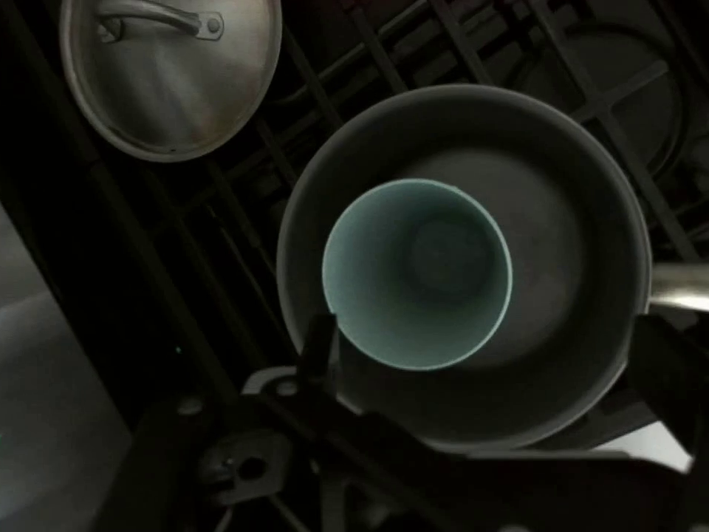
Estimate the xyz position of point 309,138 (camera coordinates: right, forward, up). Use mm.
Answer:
(-33, 413, 97)

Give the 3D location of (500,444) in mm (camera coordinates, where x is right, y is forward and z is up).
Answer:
(79, 290, -97)

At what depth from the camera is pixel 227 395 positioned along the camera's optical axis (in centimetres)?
45.0

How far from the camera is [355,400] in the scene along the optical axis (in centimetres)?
30.4

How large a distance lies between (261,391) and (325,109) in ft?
1.047

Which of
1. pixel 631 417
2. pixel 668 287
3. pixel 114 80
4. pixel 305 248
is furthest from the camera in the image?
pixel 114 80

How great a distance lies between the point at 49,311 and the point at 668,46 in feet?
1.629

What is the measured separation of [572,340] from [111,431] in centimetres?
32.9

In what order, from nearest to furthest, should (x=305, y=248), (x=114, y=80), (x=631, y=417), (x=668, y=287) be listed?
1. (x=668, y=287)
2. (x=305, y=248)
3. (x=631, y=417)
4. (x=114, y=80)

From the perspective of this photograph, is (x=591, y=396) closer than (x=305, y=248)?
Yes

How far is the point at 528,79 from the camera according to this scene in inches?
14.49

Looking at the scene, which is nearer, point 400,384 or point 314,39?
point 400,384

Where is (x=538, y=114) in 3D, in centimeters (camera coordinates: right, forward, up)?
(8.9, 25.9, 7.3)

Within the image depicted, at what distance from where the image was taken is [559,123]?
254mm

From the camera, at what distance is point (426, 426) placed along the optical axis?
0.308 meters

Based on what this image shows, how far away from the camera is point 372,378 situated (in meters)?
0.323

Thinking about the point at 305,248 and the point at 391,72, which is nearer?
the point at 305,248

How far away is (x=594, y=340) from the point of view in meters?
0.304

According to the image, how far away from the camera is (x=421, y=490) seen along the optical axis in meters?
0.079

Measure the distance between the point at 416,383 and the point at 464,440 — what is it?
0.171ft

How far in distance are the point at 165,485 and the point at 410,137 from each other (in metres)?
0.268

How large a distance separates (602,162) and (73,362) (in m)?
0.390

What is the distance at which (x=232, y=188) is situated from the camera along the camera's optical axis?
17.15 inches
